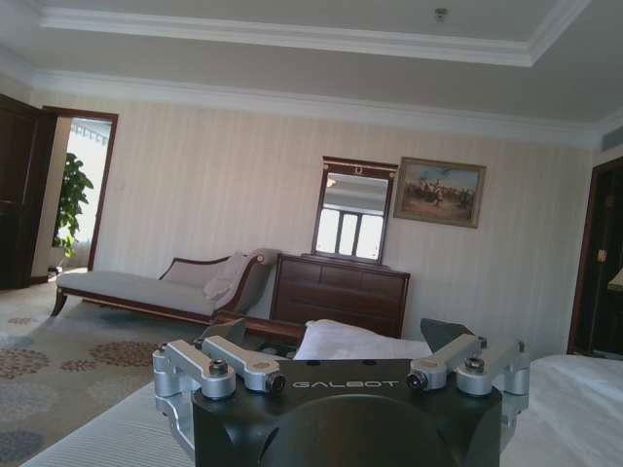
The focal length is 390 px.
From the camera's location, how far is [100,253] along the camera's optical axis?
411.2 centimetres

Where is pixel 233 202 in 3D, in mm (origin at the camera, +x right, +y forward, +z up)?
(-824, 3971, 363)

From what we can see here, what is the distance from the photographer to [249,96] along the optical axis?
3.99m

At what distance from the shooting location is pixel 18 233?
4.09 metres

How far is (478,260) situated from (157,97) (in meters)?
3.72

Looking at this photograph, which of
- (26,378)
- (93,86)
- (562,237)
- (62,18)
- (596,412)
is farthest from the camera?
(93,86)

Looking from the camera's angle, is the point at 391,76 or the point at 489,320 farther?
the point at 489,320

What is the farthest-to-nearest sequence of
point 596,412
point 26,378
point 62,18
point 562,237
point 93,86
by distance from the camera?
point 93,86, point 562,237, point 62,18, point 26,378, point 596,412

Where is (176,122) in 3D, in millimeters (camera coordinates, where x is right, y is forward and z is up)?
(-1451, 4075, 1235)

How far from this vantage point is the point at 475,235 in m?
3.67

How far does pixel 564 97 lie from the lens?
3130 millimetres

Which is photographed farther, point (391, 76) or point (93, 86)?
point (93, 86)

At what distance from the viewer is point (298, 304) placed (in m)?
3.38

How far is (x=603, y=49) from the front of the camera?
8.014 feet

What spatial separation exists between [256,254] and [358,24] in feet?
6.24

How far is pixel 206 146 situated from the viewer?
13.214ft

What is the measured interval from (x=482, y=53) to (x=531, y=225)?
1.71m

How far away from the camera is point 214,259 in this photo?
3.97m

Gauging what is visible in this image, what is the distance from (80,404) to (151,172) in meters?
2.70

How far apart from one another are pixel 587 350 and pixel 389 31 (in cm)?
316.1

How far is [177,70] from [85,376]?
282.7 centimetres

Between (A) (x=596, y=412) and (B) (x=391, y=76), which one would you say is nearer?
(A) (x=596, y=412)

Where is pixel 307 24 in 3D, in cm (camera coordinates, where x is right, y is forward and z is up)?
(-4.2, 283.9, 158.7)
